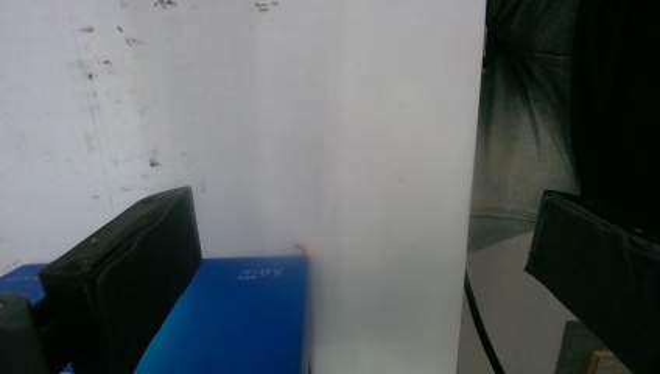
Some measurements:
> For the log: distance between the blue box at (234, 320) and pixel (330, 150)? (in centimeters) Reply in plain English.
My estimate is 14.0 cm.
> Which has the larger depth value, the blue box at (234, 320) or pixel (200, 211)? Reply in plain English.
Looks like pixel (200, 211).
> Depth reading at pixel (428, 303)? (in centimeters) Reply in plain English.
Roughly 30.8 cm.
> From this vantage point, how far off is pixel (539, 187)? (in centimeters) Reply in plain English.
About 38.3 cm from the camera.
